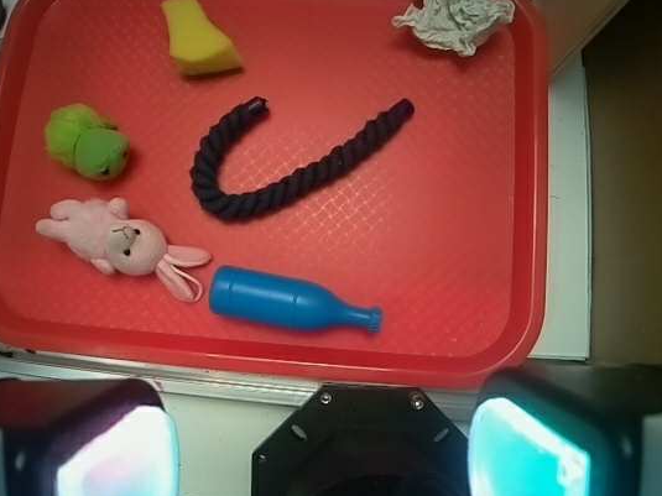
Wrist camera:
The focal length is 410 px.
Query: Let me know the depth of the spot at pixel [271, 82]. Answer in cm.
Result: That's 31.5 cm.
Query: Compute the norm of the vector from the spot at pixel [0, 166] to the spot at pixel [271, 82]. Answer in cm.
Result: Looks like 22.5 cm.
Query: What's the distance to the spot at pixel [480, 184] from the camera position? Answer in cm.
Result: Approximately 31.4 cm.
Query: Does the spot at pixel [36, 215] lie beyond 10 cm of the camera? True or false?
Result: true
